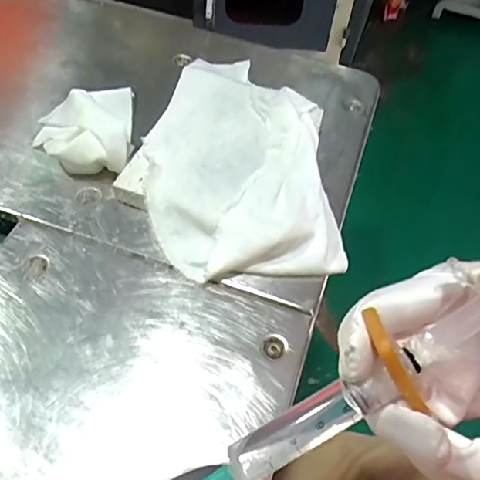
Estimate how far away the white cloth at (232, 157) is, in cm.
42.1
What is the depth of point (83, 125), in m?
0.408
